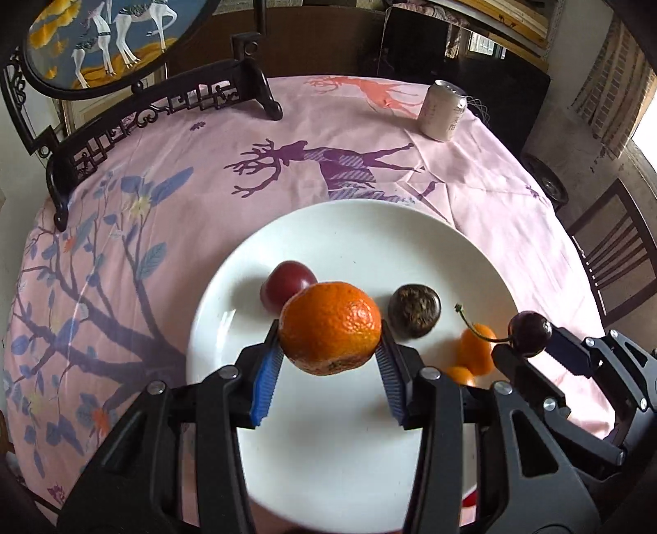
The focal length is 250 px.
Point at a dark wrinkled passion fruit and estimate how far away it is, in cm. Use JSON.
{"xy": [415, 311], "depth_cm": 16.8}
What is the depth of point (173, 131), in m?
0.305
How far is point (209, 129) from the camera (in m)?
0.305
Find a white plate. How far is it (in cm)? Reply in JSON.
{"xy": [353, 473], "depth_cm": 12.9}
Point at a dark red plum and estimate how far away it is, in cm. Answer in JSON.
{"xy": [283, 281], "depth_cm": 15.7}
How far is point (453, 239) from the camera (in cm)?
20.4
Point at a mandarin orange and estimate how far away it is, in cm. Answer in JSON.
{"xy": [331, 327], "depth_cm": 9.1}
